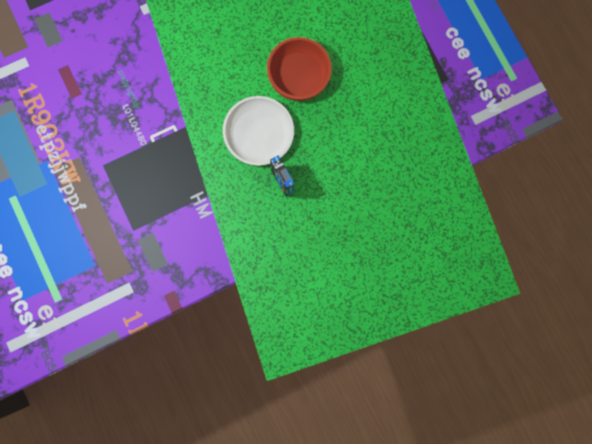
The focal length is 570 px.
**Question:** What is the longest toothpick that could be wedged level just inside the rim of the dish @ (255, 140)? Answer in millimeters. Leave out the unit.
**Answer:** 92

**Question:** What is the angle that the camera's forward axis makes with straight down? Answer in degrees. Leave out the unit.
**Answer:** 8

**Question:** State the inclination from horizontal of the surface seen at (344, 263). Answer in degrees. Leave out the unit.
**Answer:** 0

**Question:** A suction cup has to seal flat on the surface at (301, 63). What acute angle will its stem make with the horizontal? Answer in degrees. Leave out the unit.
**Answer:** 90

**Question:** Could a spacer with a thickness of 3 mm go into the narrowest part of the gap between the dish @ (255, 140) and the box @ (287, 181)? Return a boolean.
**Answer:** True

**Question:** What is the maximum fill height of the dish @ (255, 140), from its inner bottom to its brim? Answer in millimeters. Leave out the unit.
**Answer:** 16

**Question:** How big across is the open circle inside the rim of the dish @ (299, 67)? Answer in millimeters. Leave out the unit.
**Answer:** 82

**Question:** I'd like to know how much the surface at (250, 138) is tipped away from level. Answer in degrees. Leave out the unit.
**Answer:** 0

